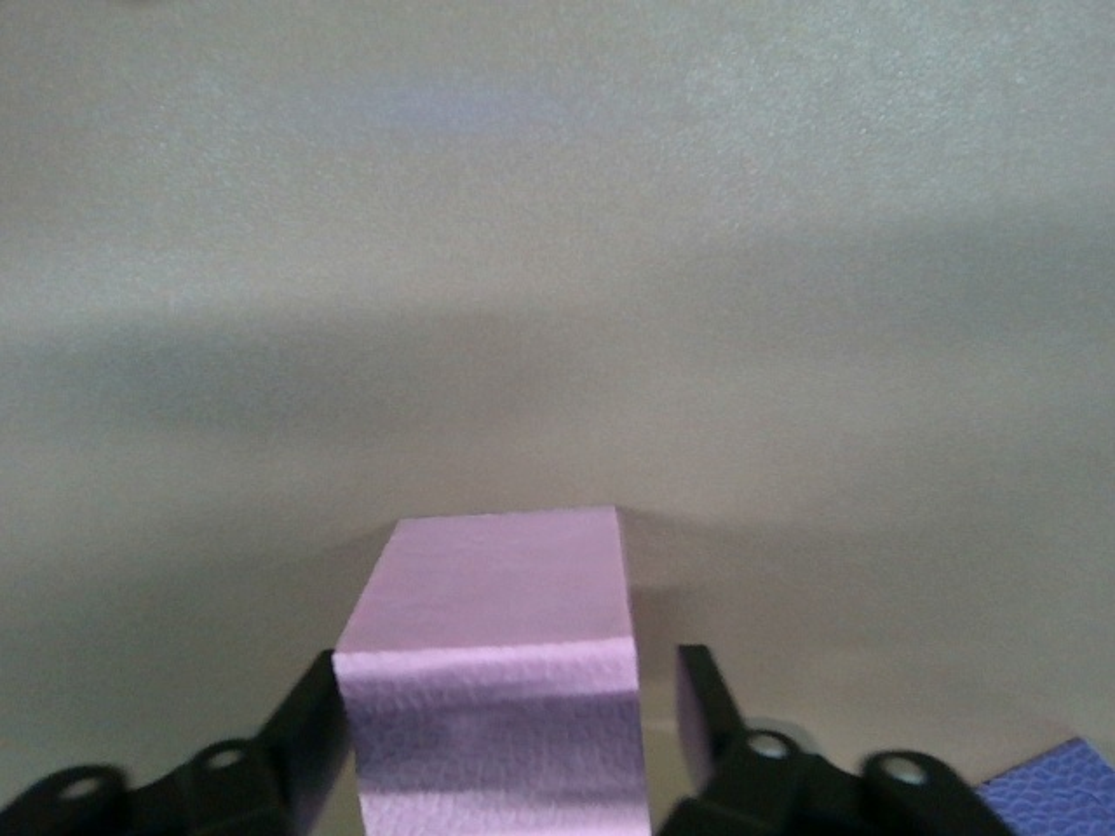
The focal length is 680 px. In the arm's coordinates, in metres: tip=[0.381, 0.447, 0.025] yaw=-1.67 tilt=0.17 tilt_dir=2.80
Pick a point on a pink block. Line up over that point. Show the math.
Pink block: pixel (485, 666)
Going straight down, the gripper lands at: (517, 666)
Gap right in the picture ≈ -0.001 m
Gap up in the picture ≈ 0.031 m
Picture right, in the arm's axes = (cos(yaw), sin(yaw)) = (cos(-1.67), sin(-1.67)) = (-0.099, -0.995)
Picture up, in the arm's axes = (-sin(yaw), cos(yaw)) = (0.995, -0.099)
Move = gap right * picture right + gap up * picture up = -0.001 * (-0.099, -0.995) + 0.031 * (0.995, -0.099) = (0.031, -0.002) m
New position = tip + move = (0.381, 0.447) + (0.031, -0.002) = (0.412, 0.445) m
Length of the move = sqrt(0.031^2 + (-0.002)^2) = 0.031 m
Lined up already (within 0.02 m)? 0.031 >= 0.02, so no
